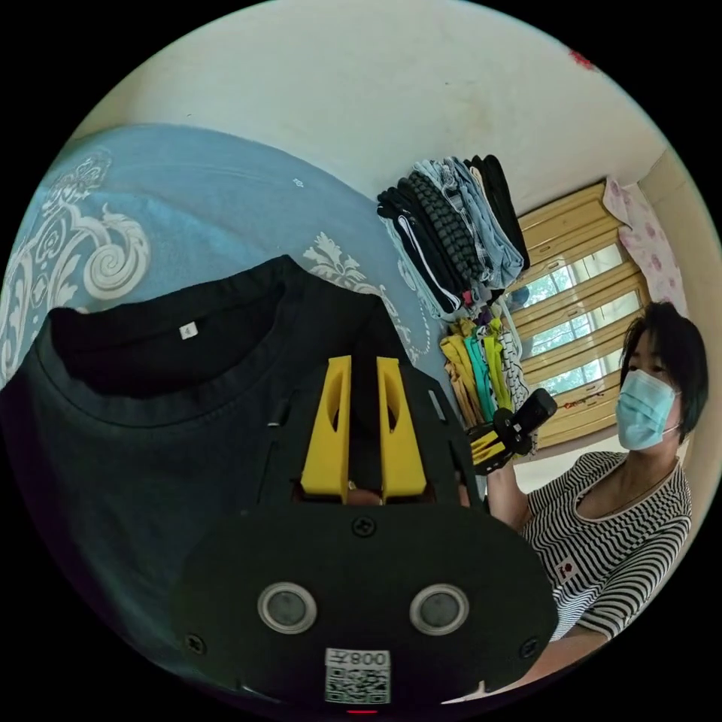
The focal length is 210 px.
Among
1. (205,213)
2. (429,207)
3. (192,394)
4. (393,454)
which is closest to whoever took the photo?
(393,454)

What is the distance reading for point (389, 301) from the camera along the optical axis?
1.608ft

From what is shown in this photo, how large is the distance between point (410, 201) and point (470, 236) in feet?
0.819

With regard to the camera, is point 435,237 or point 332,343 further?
point 435,237

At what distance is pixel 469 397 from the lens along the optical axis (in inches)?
23.94

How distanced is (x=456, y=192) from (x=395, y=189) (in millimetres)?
232

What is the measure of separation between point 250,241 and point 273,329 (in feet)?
0.463

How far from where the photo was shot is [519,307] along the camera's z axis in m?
1.670

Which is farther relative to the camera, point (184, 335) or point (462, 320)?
point (462, 320)

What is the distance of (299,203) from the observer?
0.339m

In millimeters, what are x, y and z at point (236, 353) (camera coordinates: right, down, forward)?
(-122, -13, 178)

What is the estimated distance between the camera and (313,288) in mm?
269

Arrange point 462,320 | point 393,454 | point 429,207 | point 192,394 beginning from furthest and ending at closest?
point 462,320, point 429,207, point 192,394, point 393,454

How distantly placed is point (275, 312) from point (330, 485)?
0.684 feet

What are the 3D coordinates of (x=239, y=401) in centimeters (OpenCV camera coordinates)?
(-11.2, 3.1, 16.8)

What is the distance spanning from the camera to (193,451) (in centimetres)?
12.5

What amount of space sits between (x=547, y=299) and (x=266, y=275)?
2294mm

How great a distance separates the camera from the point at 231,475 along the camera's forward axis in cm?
14.1

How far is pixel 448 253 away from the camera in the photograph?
59.3cm

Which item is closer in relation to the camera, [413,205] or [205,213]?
[205,213]

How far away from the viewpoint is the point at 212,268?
0.608 ft

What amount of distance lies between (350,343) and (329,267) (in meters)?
0.157

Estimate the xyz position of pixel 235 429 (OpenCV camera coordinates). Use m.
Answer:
(-0.112, 0.053, 0.158)
